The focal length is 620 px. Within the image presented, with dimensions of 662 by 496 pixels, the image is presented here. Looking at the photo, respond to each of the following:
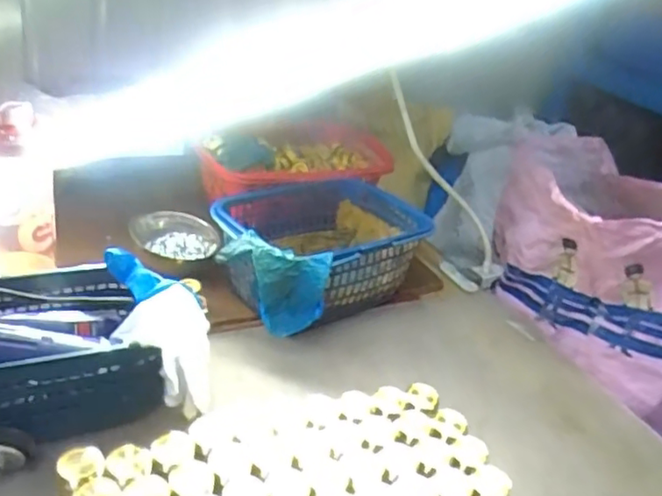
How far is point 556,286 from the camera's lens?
804 mm

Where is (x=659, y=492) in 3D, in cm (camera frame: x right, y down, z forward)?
(30.2, 22.5, 57.7)

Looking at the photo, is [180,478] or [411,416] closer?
[180,478]

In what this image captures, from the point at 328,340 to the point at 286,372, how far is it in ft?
0.230

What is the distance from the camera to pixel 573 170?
99.1 cm

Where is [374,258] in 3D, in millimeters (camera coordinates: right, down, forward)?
(49, 12, 694)

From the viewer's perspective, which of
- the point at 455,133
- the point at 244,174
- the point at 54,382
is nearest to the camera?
the point at 54,382

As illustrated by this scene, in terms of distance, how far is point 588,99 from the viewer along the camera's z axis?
4.065ft

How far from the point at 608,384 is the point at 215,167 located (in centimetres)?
54.8

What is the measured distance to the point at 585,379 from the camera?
0.717 metres

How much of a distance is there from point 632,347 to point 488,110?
686 mm

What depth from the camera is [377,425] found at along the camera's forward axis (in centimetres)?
52.5

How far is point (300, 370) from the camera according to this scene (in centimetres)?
65.9

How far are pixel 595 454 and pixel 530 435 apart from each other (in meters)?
0.063

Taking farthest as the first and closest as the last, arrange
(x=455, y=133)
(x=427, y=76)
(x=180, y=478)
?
(x=455, y=133) > (x=427, y=76) > (x=180, y=478)

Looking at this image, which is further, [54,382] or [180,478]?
[54,382]

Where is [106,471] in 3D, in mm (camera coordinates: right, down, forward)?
(-160, 159, 433)

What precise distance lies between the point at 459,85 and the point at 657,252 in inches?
23.54

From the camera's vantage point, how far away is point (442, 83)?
1128mm

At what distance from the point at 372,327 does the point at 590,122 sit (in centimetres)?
79.5

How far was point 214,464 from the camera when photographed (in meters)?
0.454

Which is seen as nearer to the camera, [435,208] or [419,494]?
[419,494]

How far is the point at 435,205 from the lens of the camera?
1.321m
